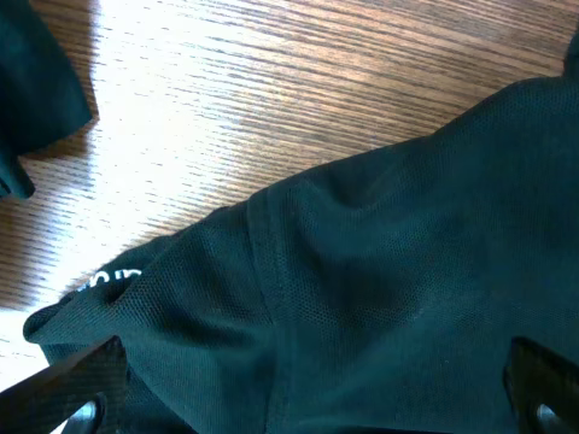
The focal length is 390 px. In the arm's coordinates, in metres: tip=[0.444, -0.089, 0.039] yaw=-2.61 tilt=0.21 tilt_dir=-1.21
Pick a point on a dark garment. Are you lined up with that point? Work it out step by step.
Dark garment: at (322, 315)
Where the gripper would land: (313, 306)
Offset right in the picture ≈ 0.003 m
Offset up in the picture ≈ -0.003 m
Picture right, in the arm's axes = (cos(yaw), sin(yaw)) = (cos(-2.61), sin(-2.61)) = (-0.862, -0.507)
Picture up, in the arm's axes = (-sin(yaw), cos(yaw)) = (0.507, -0.862)
Move = offset right · picture right + offset up · picture up = 0.003 · (-0.862, -0.507) + (-0.003) · (0.507, -0.862) = (-0.004, 0.001) m
New position = tip + move = (0.444, -0.089) + (-0.004, 0.001) = (0.440, -0.088) m
Distance to move = √((-0.004)² + 0.001²) = 0.004 m
Lined up (within 0.02 m)? 0.004 < 0.02, so yes
